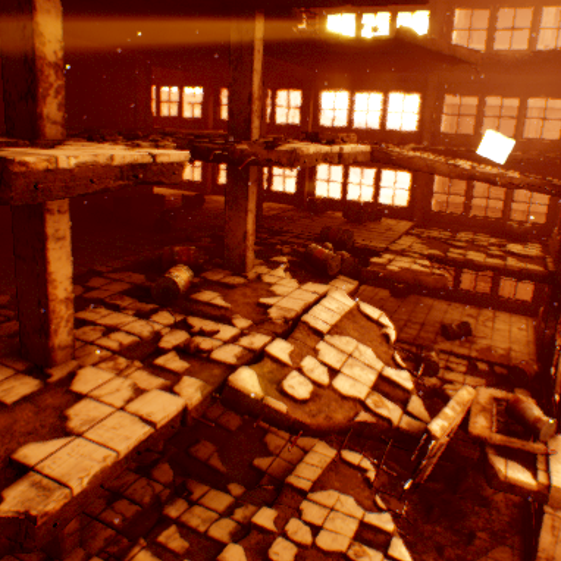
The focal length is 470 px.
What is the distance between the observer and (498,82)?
15776mm

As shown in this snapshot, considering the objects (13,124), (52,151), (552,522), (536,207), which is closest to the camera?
(52,151)

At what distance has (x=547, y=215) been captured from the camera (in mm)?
16454

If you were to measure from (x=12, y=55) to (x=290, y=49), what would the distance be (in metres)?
9.44

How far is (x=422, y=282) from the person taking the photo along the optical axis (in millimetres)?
11834

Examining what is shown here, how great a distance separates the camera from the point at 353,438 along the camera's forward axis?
14435 millimetres

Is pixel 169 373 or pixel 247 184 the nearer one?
pixel 169 373

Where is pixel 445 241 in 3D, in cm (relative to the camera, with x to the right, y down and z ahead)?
(559, -138, 1556)

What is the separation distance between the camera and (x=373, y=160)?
11.1 meters

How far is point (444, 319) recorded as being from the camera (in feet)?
55.5

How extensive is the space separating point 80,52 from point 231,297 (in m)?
10.5

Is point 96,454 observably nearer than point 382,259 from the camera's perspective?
Yes

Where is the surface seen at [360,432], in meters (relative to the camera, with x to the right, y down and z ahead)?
(1.15, 2.11, 6.93)

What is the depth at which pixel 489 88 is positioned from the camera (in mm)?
16049

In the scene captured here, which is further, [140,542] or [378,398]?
[140,542]

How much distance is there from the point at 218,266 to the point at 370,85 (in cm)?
1116

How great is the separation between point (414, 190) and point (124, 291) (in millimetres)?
12612

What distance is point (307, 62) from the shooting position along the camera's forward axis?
15.7 meters

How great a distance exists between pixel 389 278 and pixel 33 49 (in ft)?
30.4

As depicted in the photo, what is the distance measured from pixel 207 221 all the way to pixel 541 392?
11.4 m

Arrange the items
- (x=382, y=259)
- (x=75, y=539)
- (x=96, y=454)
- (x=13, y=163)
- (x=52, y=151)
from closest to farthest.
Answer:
1. (x=13, y=163)
2. (x=52, y=151)
3. (x=96, y=454)
4. (x=75, y=539)
5. (x=382, y=259)

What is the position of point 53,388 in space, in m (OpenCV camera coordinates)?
(-2.84, 1.31, 6.22)

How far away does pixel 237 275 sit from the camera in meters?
10.9
